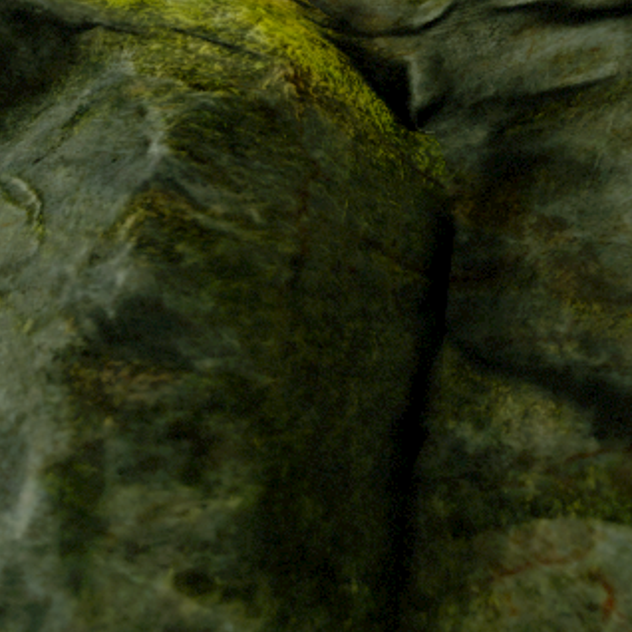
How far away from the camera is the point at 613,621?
0.65m

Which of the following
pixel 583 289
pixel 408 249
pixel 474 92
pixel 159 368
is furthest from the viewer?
pixel 474 92

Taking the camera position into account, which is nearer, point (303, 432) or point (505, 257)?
point (303, 432)

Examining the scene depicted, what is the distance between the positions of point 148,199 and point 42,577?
1.46 ft

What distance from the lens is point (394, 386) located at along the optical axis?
943 millimetres

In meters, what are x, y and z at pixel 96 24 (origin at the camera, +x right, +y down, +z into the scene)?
(-0.37, -0.50, 1.06)

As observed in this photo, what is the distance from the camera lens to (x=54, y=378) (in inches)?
30.0

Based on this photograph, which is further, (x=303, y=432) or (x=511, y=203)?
(x=511, y=203)

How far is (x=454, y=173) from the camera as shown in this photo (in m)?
1.20

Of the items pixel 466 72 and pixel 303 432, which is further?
pixel 466 72

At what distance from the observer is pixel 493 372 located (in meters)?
0.96

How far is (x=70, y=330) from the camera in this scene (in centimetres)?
79

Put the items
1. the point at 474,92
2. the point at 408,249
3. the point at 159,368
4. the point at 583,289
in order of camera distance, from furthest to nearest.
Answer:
the point at 474,92 > the point at 408,249 > the point at 583,289 > the point at 159,368

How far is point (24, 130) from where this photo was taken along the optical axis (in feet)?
3.51

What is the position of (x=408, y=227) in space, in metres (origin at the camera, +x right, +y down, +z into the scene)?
(0.16, -0.16, 1.08)

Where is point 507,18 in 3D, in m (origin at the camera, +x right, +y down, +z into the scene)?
(0.39, -0.60, 1.20)

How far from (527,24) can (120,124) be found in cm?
78

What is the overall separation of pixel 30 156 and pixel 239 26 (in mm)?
436

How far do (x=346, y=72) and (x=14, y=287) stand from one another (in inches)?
29.5

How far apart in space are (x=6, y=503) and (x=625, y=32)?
3.61ft

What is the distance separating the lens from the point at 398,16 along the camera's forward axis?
145 cm

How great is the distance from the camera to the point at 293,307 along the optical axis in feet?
2.82

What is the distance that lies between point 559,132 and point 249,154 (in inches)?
21.6
